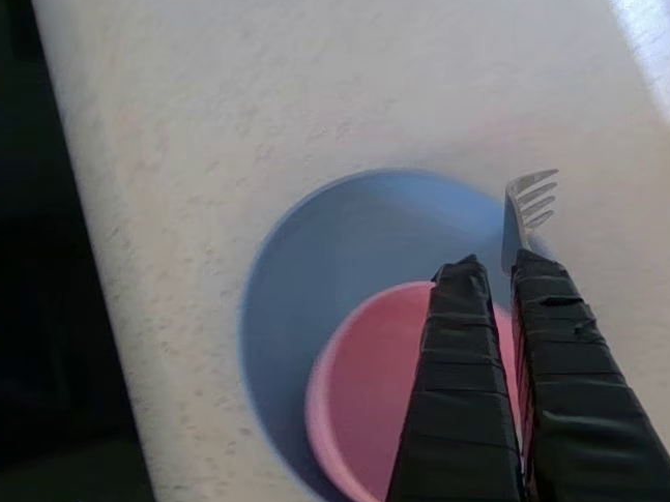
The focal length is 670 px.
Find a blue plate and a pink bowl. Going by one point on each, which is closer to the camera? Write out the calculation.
Blue plate: at (322, 269), depth: about 34.9 cm
Pink bowl: at (368, 394), depth: about 29.8 cm
Comparison: 29.8 < 34.9
Answer: pink bowl
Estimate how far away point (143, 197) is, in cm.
33.3
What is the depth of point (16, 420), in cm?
27.8
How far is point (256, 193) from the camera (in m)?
0.36
